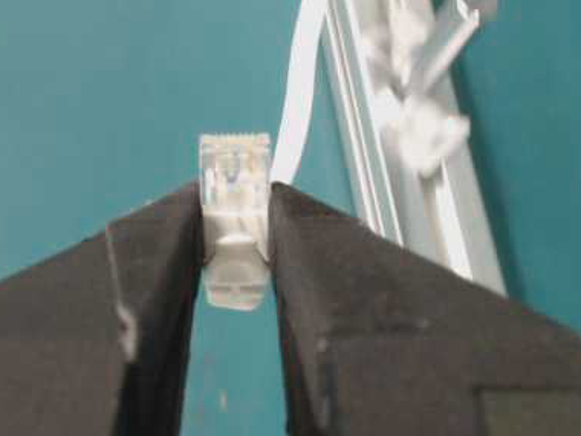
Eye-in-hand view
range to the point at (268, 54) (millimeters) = 337
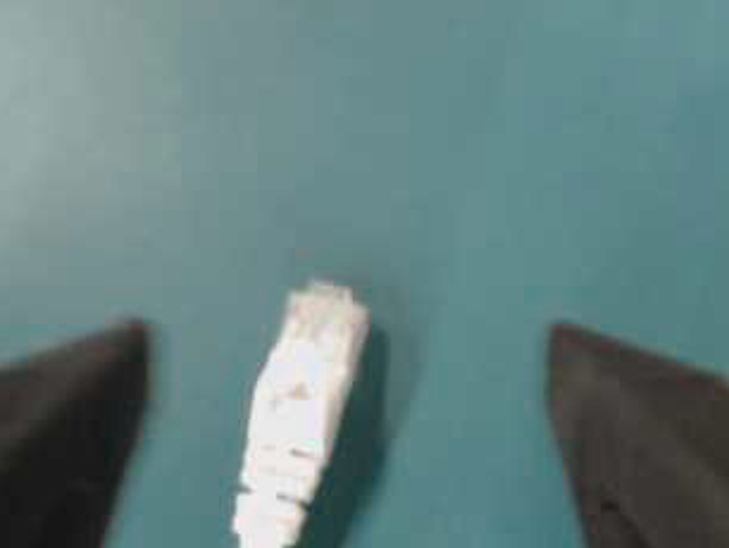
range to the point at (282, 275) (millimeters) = 244
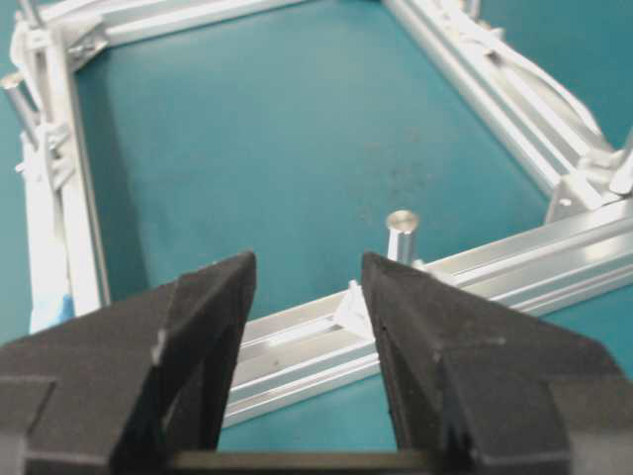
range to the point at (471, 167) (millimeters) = 375
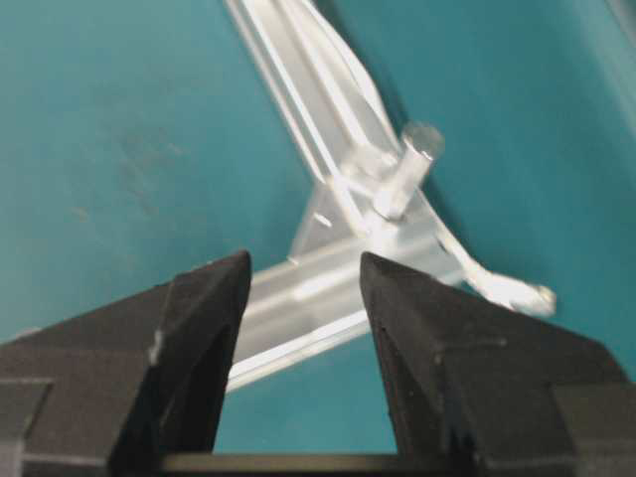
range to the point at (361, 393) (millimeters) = 254
